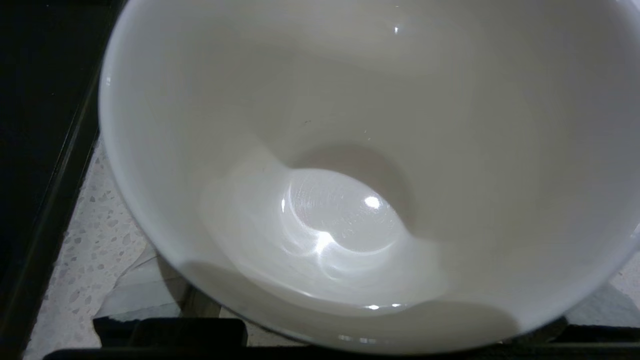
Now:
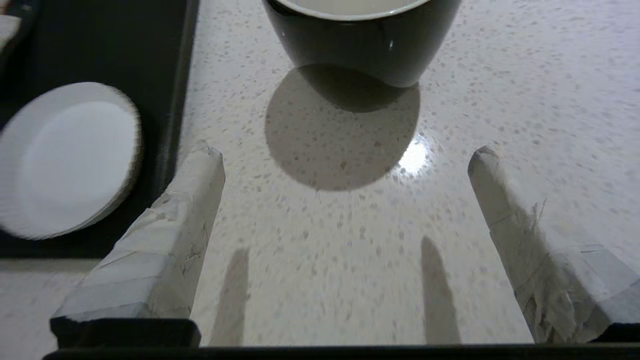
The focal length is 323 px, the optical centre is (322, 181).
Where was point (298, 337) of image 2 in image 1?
out of view
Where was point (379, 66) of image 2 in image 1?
moved
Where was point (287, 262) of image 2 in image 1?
out of view
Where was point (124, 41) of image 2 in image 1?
out of view
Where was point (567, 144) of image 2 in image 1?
out of view
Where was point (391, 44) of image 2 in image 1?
moved
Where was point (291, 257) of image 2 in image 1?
out of view
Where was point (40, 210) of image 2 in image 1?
out of view
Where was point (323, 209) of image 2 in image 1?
out of view
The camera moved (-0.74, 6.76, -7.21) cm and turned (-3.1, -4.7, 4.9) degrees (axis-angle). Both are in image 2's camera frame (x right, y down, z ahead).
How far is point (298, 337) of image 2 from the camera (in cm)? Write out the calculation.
Same point in image 1: out of view, so can't triangulate
Depth by eye ≈ 17.2 cm
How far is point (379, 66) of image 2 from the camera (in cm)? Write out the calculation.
Same point in image 1: it moved, so can't triangulate
Depth by eye ≈ 14.3 cm
